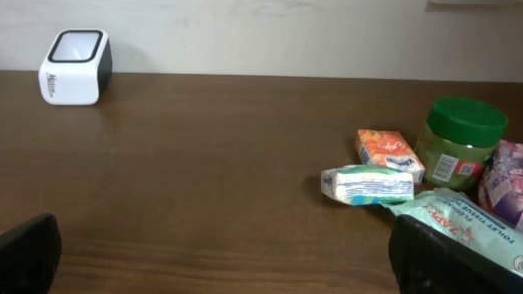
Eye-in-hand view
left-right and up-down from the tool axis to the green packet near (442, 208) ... 19.2 centimeters right, 12.3 centimeters down
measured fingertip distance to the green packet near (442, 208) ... 27.4 centimeters
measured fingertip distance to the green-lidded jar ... 32.6 centimeters
